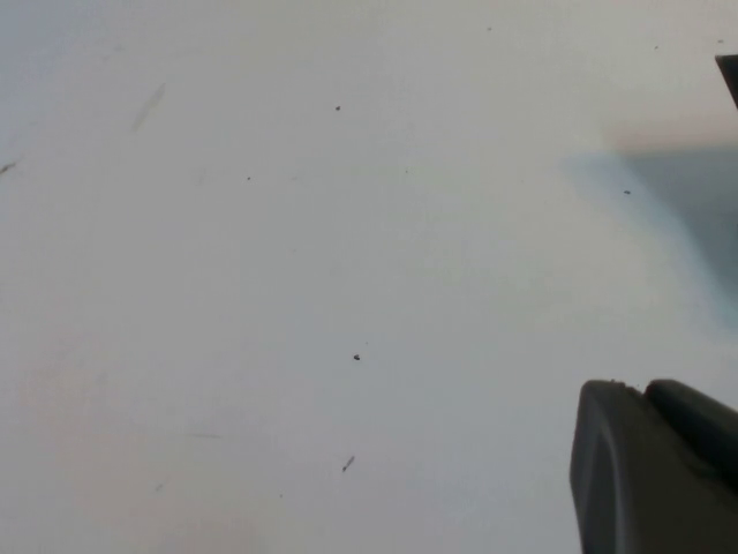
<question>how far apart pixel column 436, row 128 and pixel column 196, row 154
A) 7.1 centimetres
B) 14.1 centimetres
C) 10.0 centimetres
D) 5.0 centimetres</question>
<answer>B</answer>
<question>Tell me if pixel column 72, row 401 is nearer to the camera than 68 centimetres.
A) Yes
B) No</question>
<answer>A</answer>
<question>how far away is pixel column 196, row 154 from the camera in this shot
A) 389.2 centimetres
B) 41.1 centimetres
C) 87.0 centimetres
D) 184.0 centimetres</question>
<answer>B</answer>
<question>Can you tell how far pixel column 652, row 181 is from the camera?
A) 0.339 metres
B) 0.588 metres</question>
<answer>A</answer>
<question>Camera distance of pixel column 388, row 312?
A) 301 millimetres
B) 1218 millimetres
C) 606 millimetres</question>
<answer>A</answer>
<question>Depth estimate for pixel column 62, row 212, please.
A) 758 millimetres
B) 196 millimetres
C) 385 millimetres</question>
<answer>C</answer>
